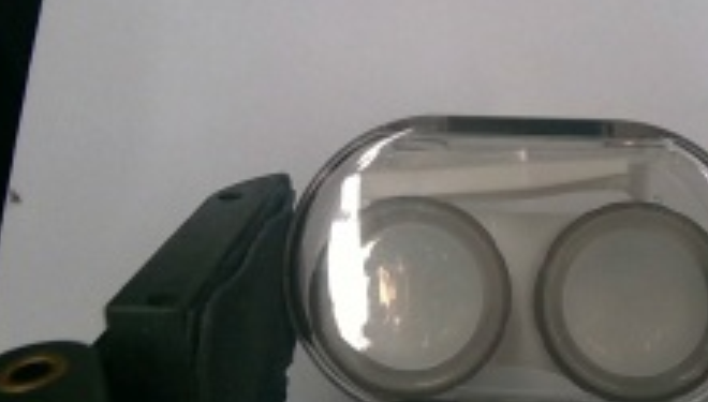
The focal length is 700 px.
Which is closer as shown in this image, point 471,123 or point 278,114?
point 471,123

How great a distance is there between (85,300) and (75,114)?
4.1cm

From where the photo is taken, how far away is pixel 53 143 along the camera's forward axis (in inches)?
6.34

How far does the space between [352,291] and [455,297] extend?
0.012m

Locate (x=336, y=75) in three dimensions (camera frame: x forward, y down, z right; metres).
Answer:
(0.164, -0.029, -0.004)

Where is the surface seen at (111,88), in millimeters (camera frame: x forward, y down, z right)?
(164, -25, -53)

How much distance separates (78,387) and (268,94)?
105 mm

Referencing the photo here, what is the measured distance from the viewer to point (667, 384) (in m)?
0.075

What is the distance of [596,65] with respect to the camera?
0.163m

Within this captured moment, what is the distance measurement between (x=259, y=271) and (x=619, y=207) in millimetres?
42

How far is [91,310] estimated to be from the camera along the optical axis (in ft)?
0.495

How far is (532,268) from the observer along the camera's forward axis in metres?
0.079

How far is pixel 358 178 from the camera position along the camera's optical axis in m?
0.086

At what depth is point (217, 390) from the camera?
0.238 ft

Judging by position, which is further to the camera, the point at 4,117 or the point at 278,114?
the point at 4,117

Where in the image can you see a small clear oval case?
(526,271)

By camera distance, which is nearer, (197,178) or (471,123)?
(471,123)

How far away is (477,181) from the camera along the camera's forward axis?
0.277ft
